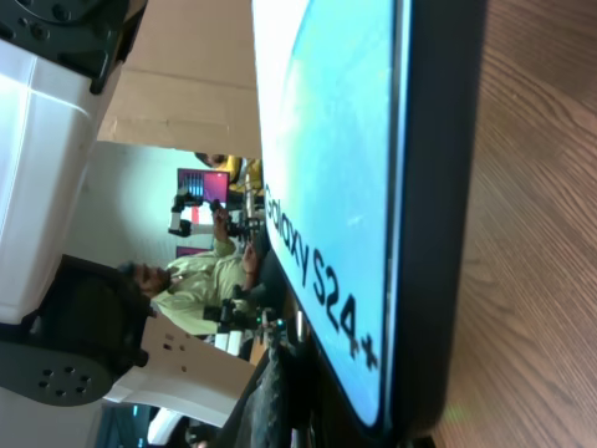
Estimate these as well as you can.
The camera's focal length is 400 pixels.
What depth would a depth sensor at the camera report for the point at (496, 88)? 37.4 cm
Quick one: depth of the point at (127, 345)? 31.2 cm
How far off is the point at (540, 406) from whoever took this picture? 30.3 cm
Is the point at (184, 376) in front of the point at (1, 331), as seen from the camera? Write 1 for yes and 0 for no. 0
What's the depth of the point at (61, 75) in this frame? 18.6 cm
